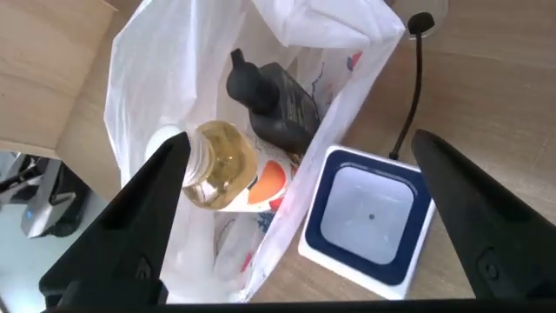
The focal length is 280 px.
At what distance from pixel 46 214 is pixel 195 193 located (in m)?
1.679

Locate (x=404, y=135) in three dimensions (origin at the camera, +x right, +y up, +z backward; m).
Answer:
(0.126, 0.021, -0.280)

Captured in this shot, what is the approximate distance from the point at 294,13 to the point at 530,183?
0.246 m

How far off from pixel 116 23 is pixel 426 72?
605 mm

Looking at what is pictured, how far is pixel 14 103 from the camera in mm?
521

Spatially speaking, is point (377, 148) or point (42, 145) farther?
point (42, 145)

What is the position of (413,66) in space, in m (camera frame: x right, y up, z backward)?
(0.146, 0.096, -0.303)

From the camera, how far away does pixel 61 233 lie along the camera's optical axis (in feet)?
5.018

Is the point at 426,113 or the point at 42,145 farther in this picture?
the point at 42,145

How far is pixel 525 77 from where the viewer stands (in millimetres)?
257

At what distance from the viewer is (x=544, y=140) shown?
238 millimetres

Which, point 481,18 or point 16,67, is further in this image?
point 16,67

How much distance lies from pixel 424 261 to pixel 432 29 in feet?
0.788

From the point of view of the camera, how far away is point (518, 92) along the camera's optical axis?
0.840ft

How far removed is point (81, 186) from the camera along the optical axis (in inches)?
59.79

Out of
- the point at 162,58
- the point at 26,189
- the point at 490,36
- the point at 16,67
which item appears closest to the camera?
the point at 162,58

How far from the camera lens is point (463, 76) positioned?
11.01 inches

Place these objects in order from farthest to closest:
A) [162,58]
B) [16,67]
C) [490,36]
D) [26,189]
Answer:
[26,189]
[16,67]
[490,36]
[162,58]

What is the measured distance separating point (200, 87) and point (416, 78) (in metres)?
0.220

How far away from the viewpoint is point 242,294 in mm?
310

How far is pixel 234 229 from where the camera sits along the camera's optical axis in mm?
340

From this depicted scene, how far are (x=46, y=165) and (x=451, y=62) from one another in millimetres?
1839

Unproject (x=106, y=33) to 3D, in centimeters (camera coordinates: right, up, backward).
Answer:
(-35.3, 25.5, -58.5)
